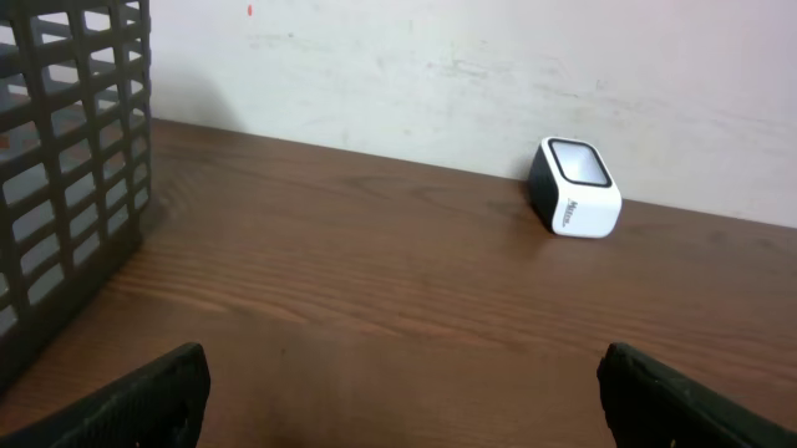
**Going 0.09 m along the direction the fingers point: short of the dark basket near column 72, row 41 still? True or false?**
true

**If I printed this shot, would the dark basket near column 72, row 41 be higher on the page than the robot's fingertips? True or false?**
True.

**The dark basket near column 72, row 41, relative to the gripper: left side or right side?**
I'm going with left.

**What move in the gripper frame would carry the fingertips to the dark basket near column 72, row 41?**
The gripper should go 0.168 m to the left, 0.066 m up and 0.154 m forward.

